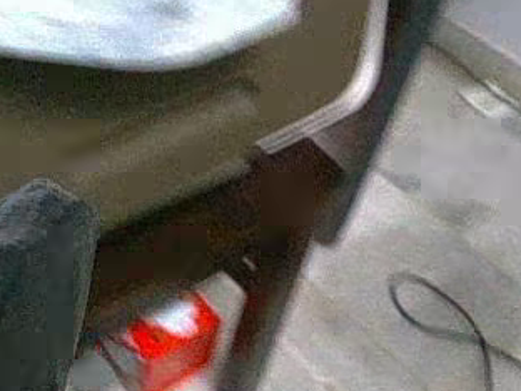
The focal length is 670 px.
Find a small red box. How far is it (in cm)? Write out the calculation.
Pixel: (169, 341)
Edge pixels: (120, 375), (215, 313)
Size in pixels = sqrt((215 - 120)**2 + (375 - 313)**2) = 113 px
Real size ~ 14.4 cm
Distance = focal length * real size / size in pixels = 670 * 14.4 / 113 = 85.4 cm
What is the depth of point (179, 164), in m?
0.378
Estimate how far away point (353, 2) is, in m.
0.422
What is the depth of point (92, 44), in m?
0.251
